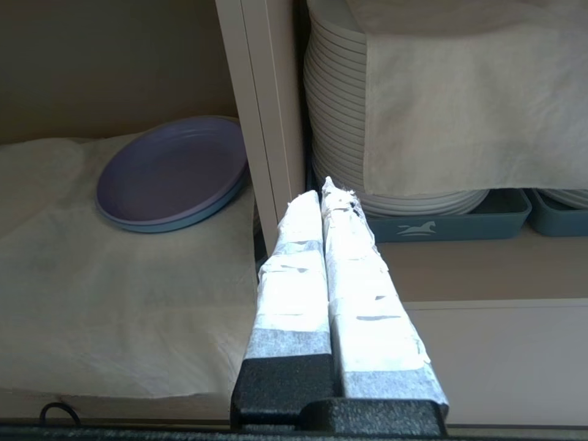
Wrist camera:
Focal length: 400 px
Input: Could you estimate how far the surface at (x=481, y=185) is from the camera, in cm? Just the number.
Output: 41.5
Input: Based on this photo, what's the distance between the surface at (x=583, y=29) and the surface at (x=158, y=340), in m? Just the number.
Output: 0.522
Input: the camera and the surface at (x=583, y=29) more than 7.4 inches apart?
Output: yes
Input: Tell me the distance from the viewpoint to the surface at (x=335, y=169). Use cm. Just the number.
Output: 41.4
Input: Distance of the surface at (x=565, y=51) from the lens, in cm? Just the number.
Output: 33.0
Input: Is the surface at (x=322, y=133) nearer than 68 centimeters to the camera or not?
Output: yes
